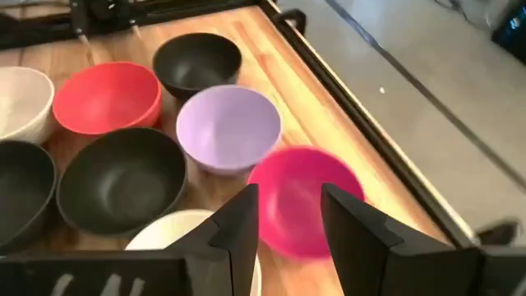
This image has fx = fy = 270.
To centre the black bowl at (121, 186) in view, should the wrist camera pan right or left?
Left
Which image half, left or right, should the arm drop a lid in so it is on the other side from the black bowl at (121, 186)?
Right
